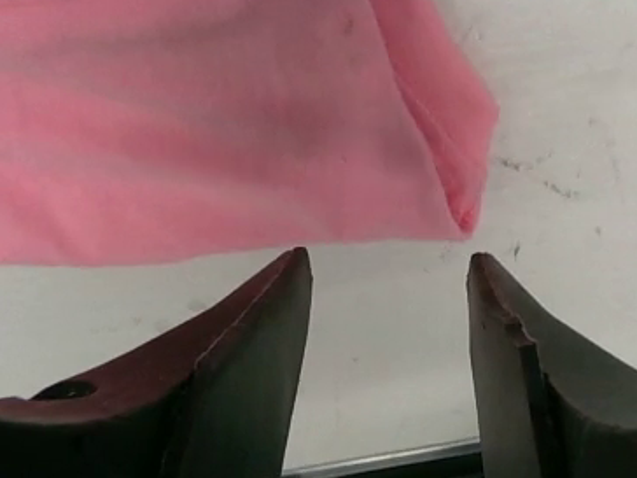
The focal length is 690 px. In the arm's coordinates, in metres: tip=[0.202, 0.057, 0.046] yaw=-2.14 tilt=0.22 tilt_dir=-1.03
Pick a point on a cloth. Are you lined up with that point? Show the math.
Cloth: at (154, 39)
Where the gripper would land: (379, 168)
Error right in the image ≈ -0.047 m
Error up in the image ≈ 0.041 m
Image right, in the arm's axes = (cos(yaw), sin(yaw)) = (cos(-2.14), sin(-2.14)) = (-0.539, -0.842)
Image up, in the arm's axes = (-sin(yaw), cos(yaw)) = (0.842, -0.539)
Move = error right * image right + error up * image up = -0.047 * (-0.539, -0.842) + 0.041 * (0.842, -0.539) = (0.060, 0.017) m
Target = tip + move = (0.202, 0.057) + (0.060, 0.017) = (0.262, 0.074) m
Distance to move = sqrt(0.060^2 + 0.017^2) = 0.062 m
Lined up (within 0.02 m)? 0.062 >= 0.02, so no
